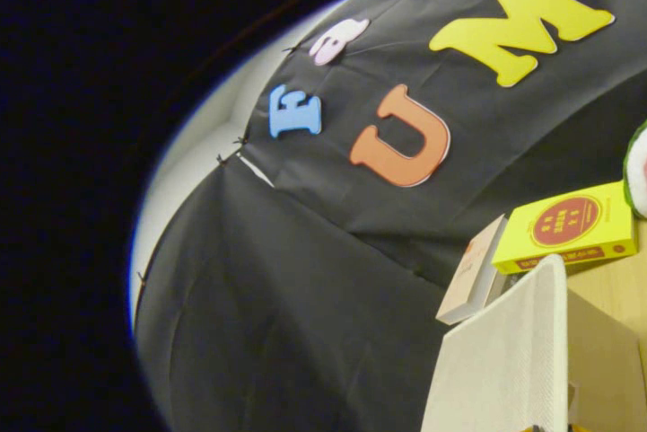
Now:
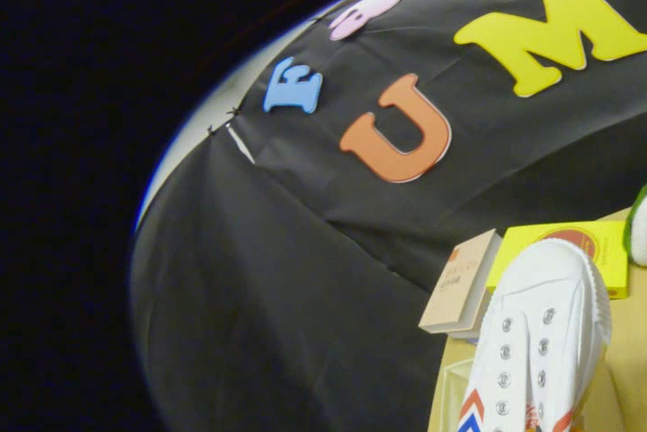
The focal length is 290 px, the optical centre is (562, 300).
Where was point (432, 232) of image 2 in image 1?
[450, 230]
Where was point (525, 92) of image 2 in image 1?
[508, 82]
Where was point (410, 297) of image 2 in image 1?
[432, 297]
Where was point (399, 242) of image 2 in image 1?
[421, 246]
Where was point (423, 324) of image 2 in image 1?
[439, 316]
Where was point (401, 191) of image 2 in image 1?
[414, 194]
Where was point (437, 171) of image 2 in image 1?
[443, 169]
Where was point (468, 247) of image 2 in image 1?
[481, 236]
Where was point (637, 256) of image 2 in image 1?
[640, 206]
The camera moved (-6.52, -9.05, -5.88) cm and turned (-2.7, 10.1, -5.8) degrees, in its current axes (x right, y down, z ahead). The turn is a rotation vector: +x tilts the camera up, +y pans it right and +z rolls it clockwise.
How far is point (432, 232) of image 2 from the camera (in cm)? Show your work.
Match in image 1: (450, 230)
Lens distortion: too large to triangulate
Estimated depth ≈ 84.8 cm
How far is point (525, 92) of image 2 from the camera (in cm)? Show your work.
Match in image 1: (508, 82)
Lens distortion: too large to triangulate
Estimated depth ≈ 49.4 cm
